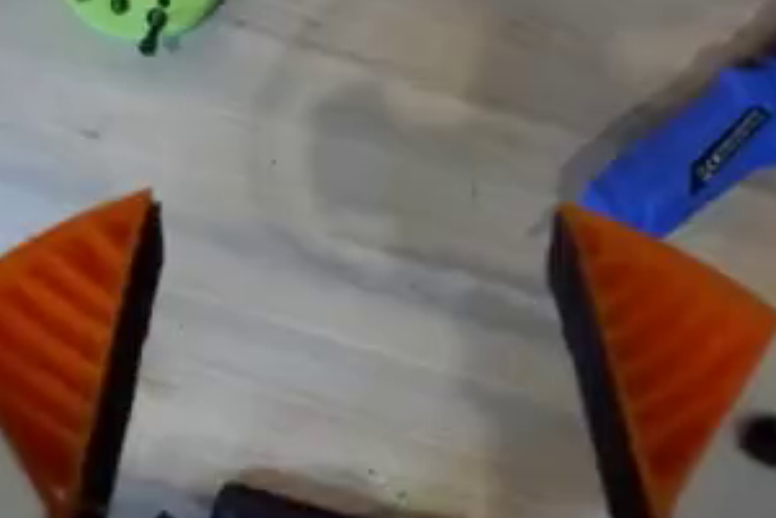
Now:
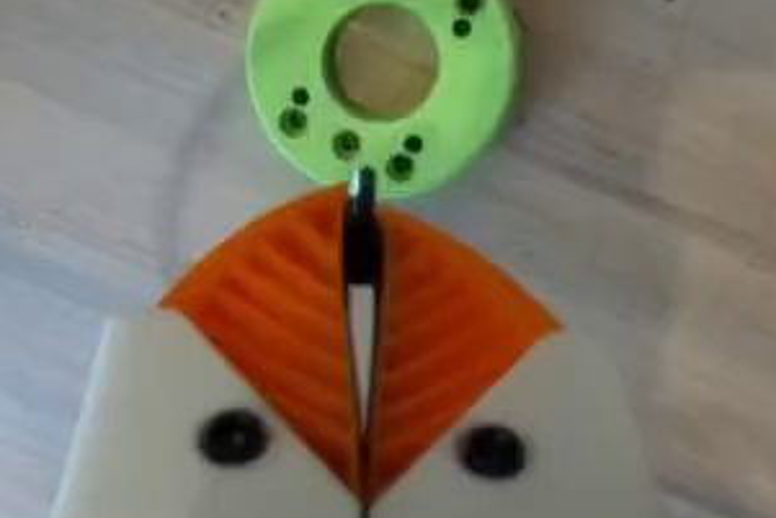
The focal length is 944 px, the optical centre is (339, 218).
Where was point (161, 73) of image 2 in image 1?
[6, 2]
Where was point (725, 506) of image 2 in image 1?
[428, 260]
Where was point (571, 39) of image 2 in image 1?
out of view
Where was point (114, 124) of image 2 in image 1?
out of view
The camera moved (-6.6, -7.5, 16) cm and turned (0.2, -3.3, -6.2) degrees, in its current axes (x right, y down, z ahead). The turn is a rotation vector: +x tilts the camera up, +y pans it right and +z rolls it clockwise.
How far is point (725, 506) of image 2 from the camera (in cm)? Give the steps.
Same point in image 1: (428, 260)
Lens distortion: small
Corrected for the turn = (428, 260) rotated by (-0.2, 3.3, 6.2) degrees = (478, 276)
Disparity in x = 478 − 725 = -247 px
Pixels from centre = 478 − 339 = 139 px
Depth = (focal length × move right − pixels from centre × move ahead) / disparity = (944 × (-6.6) − 139 × 16) / (-247) = (-6230.4 − 2224) / (-247) = -8454.4 / (-247) = 34.2 cm
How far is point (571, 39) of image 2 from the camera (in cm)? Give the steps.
Same point in image 1: out of view, so can't triangulate
Estimated depth ≈ 31.5 cm
